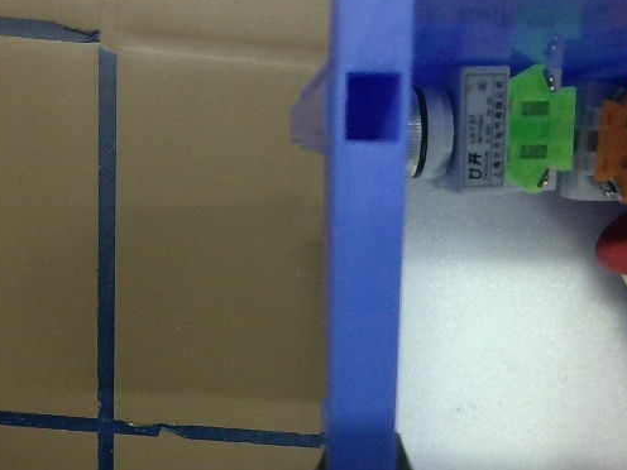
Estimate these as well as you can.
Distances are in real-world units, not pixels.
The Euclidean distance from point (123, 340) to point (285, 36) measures 21 centimetres.
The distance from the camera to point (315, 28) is 33 centimetres.
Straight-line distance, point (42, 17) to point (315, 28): 15 centimetres.
